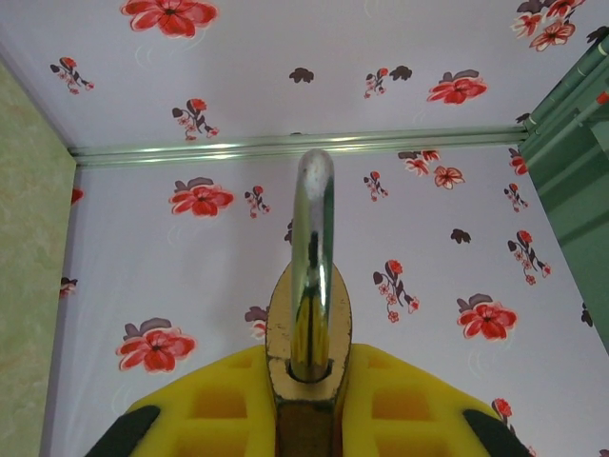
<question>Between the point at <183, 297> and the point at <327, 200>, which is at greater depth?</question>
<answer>point at <183, 297></answer>
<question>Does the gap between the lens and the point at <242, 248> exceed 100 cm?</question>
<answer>No.</answer>
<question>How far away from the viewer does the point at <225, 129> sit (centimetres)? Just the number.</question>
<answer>71.8</answer>
